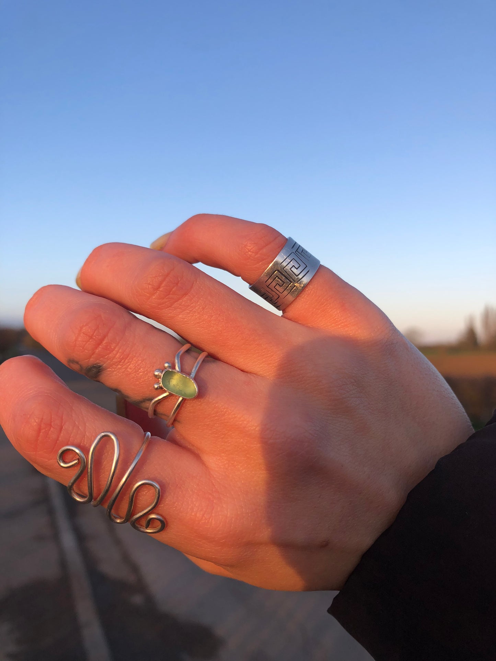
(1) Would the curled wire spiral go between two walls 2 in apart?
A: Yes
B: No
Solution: A
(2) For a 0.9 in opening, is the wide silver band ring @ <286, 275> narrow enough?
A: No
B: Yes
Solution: B
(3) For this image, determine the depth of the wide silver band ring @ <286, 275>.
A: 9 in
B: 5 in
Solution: B
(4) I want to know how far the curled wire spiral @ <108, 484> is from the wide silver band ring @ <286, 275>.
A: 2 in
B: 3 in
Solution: B
